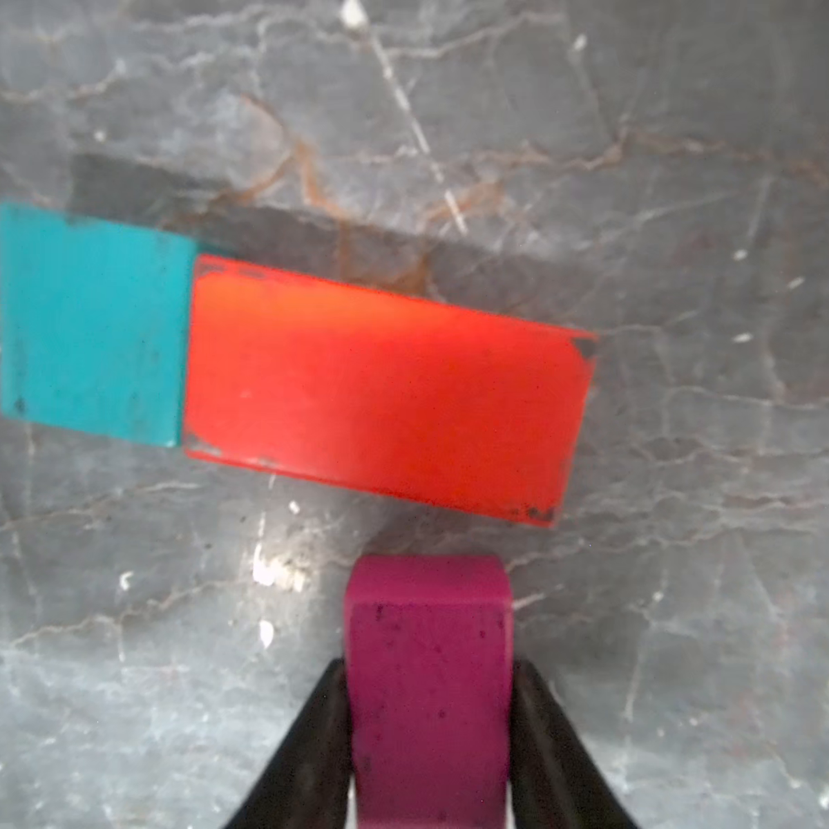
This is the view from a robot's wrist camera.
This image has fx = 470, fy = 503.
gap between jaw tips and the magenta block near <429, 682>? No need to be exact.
2 cm
